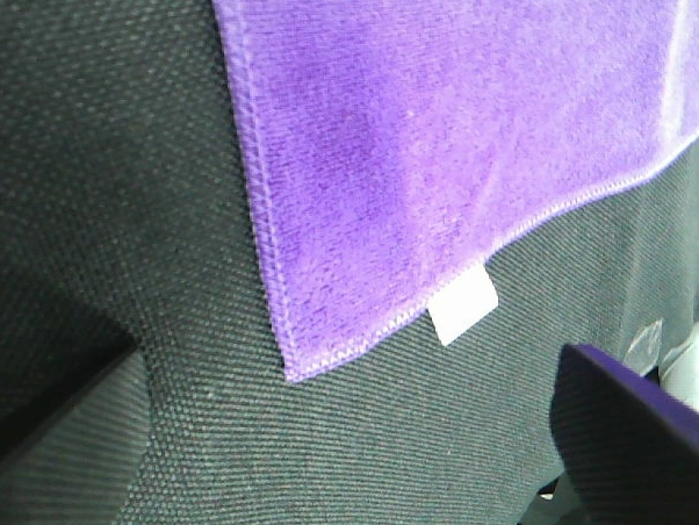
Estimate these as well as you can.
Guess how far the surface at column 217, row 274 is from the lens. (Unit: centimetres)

approx. 12.6 cm

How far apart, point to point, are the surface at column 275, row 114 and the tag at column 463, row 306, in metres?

approx. 0.103 m

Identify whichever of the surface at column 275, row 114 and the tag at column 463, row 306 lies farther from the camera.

the tag at column 463, row 306

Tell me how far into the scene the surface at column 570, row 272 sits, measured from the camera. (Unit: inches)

approx. 9.4 in

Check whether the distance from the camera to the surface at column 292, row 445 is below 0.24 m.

yes

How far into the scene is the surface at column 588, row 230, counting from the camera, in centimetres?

approx. 23.6 cm

